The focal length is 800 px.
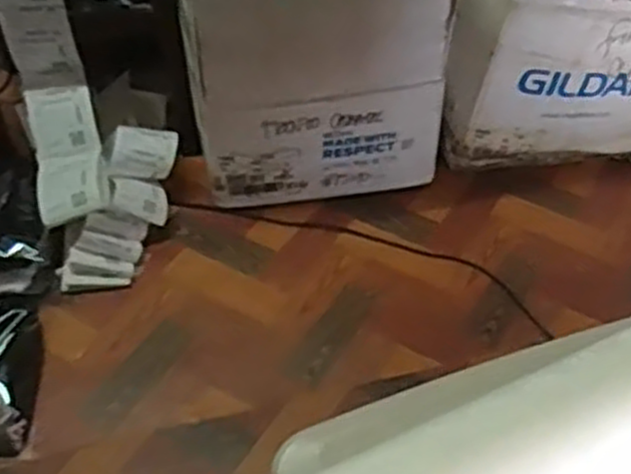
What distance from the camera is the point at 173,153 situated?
1439 mm

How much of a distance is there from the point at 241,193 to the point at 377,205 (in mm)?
246

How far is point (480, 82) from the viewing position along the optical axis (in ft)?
4.394

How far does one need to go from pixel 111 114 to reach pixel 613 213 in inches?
37.33

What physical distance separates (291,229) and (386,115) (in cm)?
26.5

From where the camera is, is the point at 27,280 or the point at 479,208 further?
the point at 479,208

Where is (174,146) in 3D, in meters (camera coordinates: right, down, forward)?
(-0.240, -0.158, 1.434)

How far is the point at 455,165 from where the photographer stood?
150.1 cm

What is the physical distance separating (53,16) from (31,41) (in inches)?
2.60

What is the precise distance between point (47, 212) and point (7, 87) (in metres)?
0.412

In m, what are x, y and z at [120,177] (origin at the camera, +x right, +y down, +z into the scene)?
(-0.323, -0.100, 1.394)

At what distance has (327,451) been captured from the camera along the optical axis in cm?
48.5

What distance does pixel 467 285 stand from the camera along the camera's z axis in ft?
4.412

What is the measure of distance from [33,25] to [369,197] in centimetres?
62.5

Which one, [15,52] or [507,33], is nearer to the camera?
[507,33]

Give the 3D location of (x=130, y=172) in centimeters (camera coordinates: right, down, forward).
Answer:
(-31.3, -11.1, 142.1)

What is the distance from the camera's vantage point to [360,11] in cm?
120.3

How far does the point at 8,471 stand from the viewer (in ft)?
3.808

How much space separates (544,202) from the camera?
4.795 ft

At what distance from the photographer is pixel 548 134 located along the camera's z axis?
1.436m

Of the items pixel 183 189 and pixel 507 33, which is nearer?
pixel 507 33
